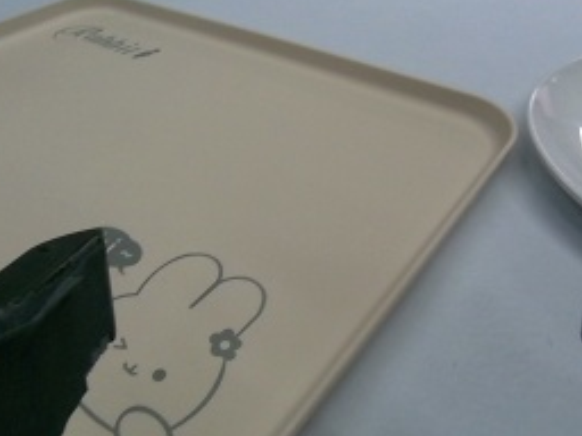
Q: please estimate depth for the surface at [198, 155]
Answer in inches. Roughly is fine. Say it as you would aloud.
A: Ten inches.
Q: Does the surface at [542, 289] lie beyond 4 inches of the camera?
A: Yes.
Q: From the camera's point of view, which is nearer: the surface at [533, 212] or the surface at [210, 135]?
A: The surface at [533, 212].
